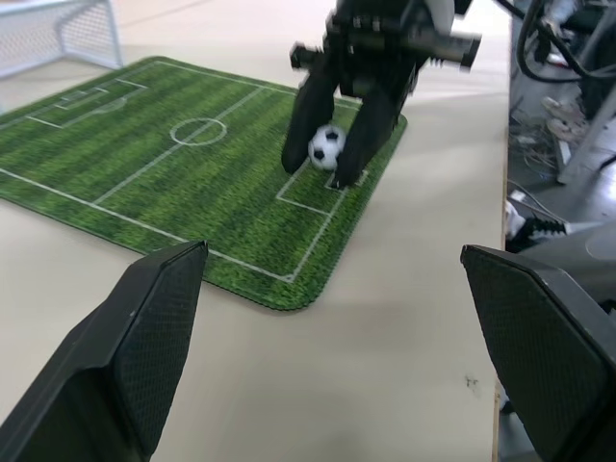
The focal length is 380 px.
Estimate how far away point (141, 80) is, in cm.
29.7
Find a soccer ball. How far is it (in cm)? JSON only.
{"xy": [325, 146], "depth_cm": 19.5}
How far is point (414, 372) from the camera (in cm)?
12.7
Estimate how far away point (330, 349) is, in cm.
13.1
